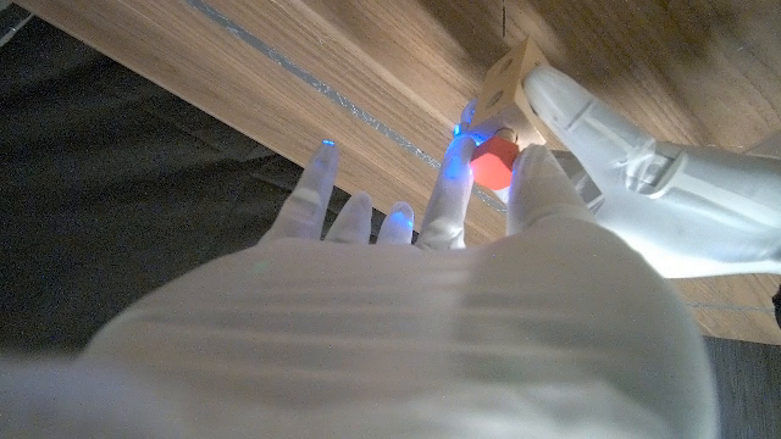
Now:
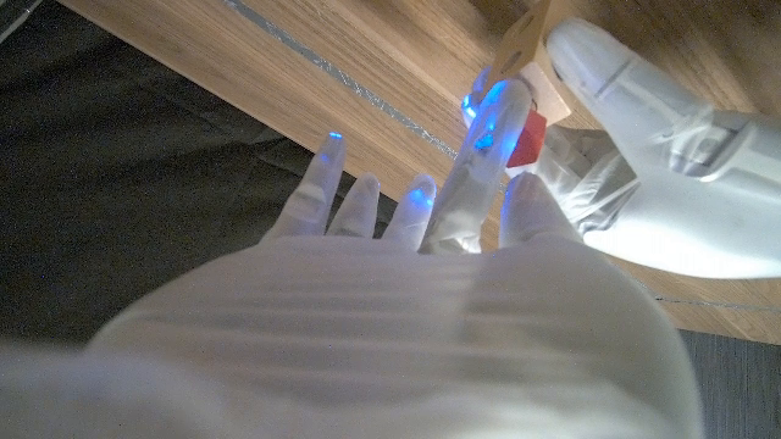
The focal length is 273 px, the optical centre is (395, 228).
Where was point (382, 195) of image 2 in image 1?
[375, 210]
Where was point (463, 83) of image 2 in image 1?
[454, 106]
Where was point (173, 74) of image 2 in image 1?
[166, 93]
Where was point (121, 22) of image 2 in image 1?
[115, 43]
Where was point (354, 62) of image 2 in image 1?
[352, 86]
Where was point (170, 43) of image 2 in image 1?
[165, 63]
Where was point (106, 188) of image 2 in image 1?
[93, 206]
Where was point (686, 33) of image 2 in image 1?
[645, 69]
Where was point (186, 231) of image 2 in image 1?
[176, 248]
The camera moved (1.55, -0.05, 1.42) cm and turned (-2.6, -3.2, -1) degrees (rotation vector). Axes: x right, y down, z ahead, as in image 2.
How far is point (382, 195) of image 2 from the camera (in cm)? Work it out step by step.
Match in image 1: (375, 210)
Lens distortion: small
Corrected for the turn = (375, 210) rotated by (2.6, 3.2, 1) degrees = (391, 197)
Disparity in x = 391 - 382 = 9 px, too small to triangulate
Depth ~ 61.2 cm
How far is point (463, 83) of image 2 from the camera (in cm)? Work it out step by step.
Match in image 1: (454, 106)
Lens distortion: small, but non-square pixels can throw off triangulation
Depth ~ 27.2 cm
